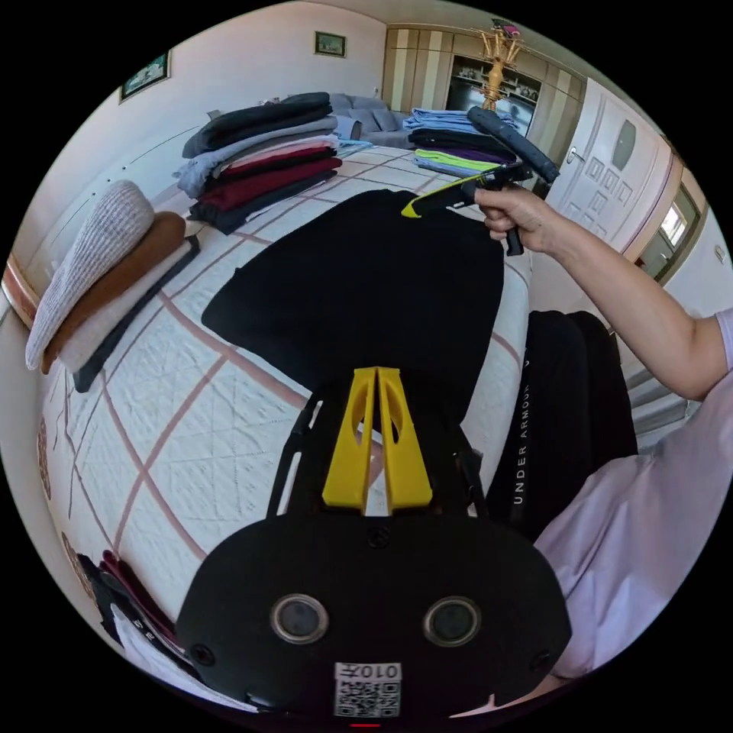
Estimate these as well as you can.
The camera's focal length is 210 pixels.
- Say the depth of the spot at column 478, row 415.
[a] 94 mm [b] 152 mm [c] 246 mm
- [c]
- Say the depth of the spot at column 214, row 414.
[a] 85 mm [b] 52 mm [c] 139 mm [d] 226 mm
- [d]
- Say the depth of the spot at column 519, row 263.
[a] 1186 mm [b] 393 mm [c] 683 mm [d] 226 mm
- [b]
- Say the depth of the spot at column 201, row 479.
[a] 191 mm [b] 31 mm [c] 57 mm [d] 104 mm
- [a]
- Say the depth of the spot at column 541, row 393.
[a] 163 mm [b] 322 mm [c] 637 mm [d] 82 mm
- [b]
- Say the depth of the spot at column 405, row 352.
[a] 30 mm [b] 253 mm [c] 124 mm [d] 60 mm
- [b]
